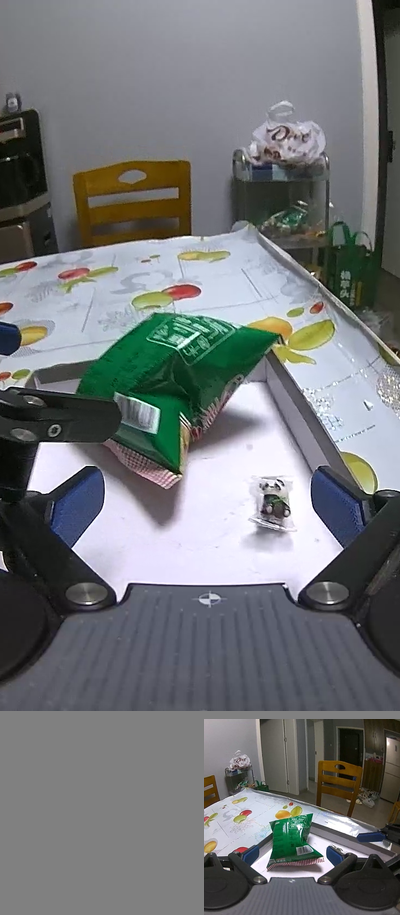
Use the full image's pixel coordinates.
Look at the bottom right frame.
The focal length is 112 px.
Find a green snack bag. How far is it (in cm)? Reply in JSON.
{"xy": [295, 839], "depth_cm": 20.6}
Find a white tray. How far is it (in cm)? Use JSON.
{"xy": [361, 846], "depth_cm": 23.0}
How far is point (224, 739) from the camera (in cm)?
96.3
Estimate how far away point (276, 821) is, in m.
0.251
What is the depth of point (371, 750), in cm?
208.6
